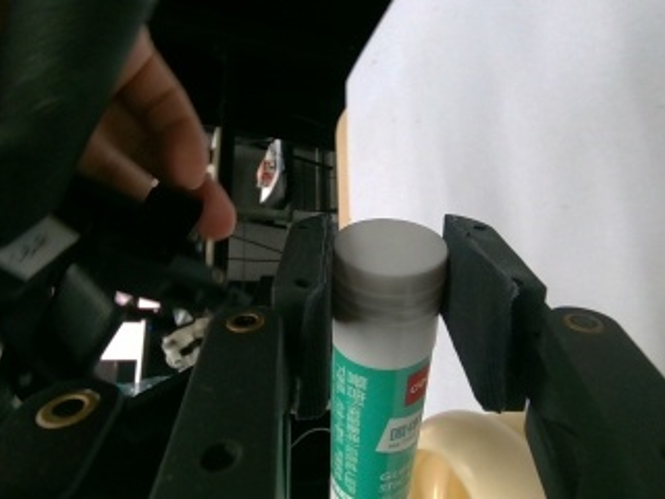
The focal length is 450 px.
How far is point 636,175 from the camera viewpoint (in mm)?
200

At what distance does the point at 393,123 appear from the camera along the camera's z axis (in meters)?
0.441

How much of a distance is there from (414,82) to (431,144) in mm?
75

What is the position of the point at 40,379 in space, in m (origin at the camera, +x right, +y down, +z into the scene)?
(-0.082, 0.036, 0.130)

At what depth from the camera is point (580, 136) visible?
23.2cm

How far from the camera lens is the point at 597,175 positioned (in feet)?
0.722

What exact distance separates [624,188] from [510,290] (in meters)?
0.174

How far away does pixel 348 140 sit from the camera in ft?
1.831

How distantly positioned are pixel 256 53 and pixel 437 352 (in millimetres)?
1168

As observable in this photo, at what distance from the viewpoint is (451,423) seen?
176 mm

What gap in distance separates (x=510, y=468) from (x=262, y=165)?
2.010 meters

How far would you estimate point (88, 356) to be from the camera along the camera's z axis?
0.140 metres

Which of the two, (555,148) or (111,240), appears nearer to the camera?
(111,240)

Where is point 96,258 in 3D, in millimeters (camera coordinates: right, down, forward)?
(-79, 3, 156)

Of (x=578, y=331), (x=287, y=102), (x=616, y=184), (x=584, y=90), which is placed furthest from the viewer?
(x=287, y=102)

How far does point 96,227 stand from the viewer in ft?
0.531

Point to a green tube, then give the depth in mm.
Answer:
(381, 406), 114 mm

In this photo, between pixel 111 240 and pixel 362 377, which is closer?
pixel 362 377
